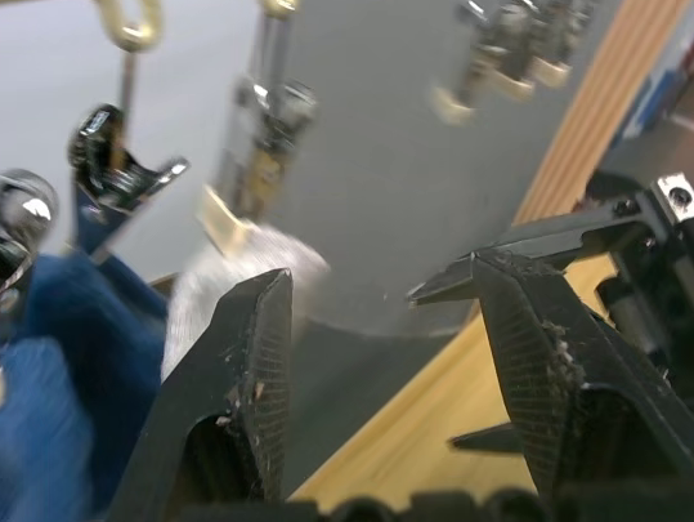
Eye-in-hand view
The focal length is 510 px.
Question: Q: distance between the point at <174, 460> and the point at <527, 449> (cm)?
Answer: 5.3 cm

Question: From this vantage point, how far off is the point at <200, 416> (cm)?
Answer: 6.5 cm

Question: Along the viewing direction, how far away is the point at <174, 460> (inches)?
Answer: 2.4 in

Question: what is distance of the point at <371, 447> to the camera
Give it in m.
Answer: 0.301 m

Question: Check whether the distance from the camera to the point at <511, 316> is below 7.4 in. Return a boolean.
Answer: true

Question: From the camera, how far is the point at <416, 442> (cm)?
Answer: 31.2 cm

